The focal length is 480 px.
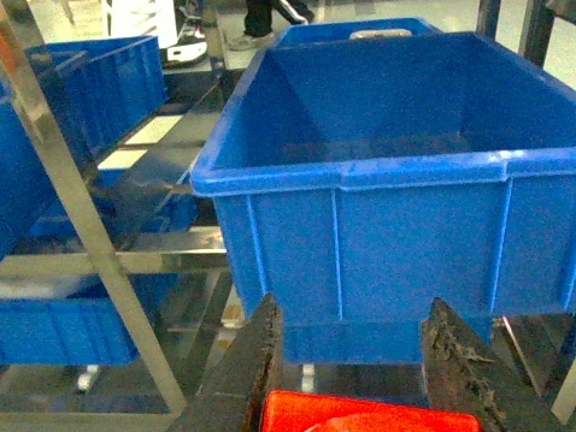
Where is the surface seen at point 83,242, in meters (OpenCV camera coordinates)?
(-0.250, 0.032, 0.600)

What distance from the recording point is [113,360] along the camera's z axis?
0.982 meters

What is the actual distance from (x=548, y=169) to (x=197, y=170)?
10.54 inches

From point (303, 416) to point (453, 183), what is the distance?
1.025ft

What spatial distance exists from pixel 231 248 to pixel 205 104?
708 mm

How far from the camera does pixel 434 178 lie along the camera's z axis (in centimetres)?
34.9

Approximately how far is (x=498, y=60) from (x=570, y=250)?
1.142ft

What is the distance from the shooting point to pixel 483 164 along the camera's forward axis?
1.123 ft

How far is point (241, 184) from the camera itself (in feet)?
1.205

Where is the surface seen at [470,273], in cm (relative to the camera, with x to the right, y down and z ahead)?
(15.6, 4.9, 40.7)

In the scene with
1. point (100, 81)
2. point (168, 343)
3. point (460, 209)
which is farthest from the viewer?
point (100, 81)

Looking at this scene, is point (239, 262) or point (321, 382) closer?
point (239, 262)

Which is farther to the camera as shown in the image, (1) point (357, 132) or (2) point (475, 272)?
(1) point (357, 132)

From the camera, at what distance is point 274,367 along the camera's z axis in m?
0.083

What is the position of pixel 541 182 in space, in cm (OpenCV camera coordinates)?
(19.0, -2.5, 35.3)

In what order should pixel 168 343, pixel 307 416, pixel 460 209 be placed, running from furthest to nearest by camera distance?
pixel 168 343 → pixel 460 209 → pixel 307 416

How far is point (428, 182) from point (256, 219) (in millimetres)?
137

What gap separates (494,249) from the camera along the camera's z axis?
0.391 m

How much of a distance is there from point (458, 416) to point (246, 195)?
308mm

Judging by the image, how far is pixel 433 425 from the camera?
0.076 meters

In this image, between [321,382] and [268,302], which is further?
[321,382]

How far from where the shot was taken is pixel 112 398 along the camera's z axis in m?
0.928

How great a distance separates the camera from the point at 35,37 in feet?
1.552
